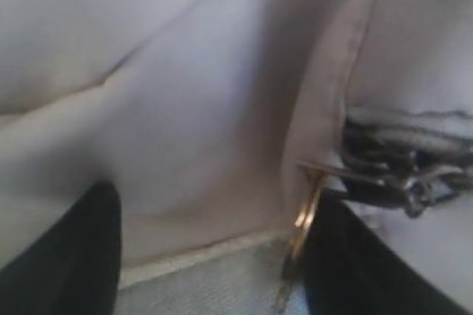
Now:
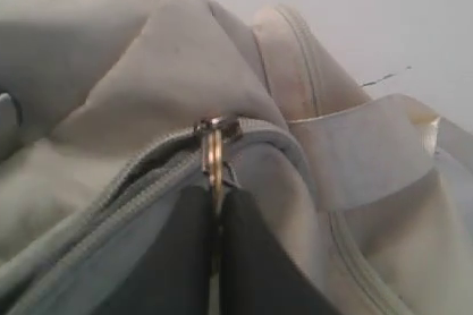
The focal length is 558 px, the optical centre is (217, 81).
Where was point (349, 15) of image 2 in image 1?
out of view
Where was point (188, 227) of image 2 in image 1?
on the gripper
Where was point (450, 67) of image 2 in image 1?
out of view
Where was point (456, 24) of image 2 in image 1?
out of view
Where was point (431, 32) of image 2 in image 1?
out of view
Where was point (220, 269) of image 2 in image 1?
on the gripper
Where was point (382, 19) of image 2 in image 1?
out of view
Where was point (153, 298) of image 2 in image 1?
on the gripper
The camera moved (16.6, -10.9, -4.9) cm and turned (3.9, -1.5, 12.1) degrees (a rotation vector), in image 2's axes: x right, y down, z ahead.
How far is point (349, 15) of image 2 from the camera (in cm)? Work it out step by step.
Same point in image 1: out of view, so can't triangulate
Depth by eye ≈ 38.6 cm
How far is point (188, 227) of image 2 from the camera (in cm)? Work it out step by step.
Same point in image 1: it moves with the camera, so can't triangulate
Depth by eye ≈ 9.7 cm
